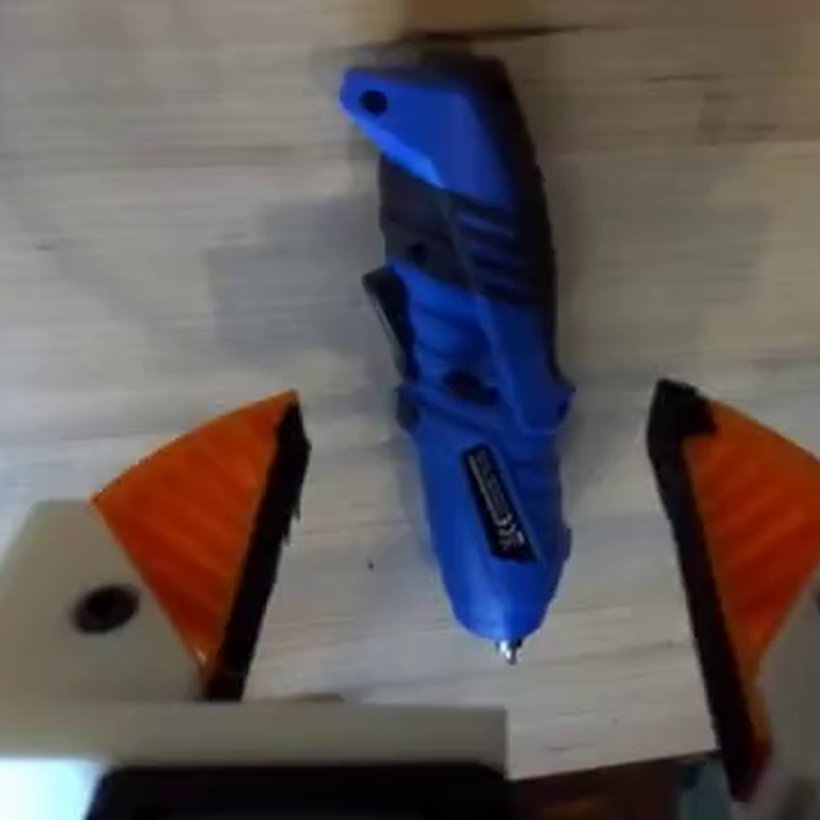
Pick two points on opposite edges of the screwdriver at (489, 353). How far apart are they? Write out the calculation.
Physical span ≈ 4.8 cm
Endpoints: (397, 366), (555, 345)
Apparent span = √((555 − 397)² + (366 − 345)²) = 159 px
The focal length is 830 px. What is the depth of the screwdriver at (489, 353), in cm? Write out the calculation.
Depth = focal length × physical span ÷ apparent span = 830 × 4.8 ÷ 159 = 25.1 cm
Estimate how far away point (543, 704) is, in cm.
38.1
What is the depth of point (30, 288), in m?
0.246
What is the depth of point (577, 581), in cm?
34.5
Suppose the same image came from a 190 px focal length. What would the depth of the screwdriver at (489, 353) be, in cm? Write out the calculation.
Depth = focal length × physical span ÷ apparent span = 190 × 4.8 ÷ 159 = 5.7 cm
